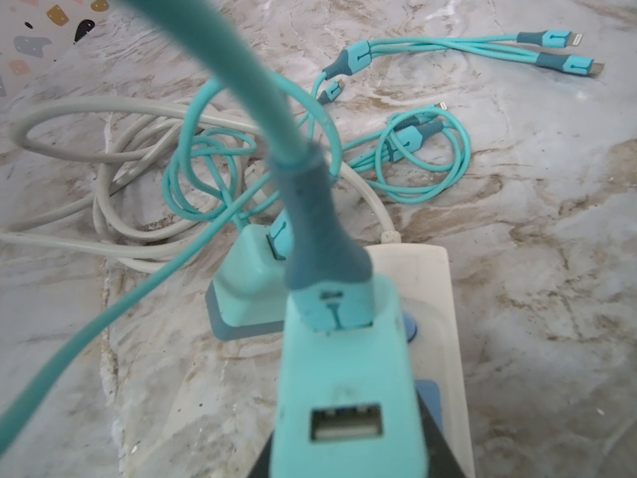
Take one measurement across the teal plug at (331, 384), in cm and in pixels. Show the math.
Actual span: about 2.4 cm
Opposite edges: (279, 384), (414, 384)
Span in the image = 414 - 279 = 135 px
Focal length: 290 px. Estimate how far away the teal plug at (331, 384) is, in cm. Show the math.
Depth = focal length * actual span / span in the image = 290 * 2.4 / 135 = 5.2 cm
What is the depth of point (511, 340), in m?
0.131
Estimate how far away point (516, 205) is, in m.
0.161
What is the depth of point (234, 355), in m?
0.152
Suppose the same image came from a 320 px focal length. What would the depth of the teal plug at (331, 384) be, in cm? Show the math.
Depth = focal length * actual span / span in the image = 320 * 2.4 / 135 = 5.7 cm
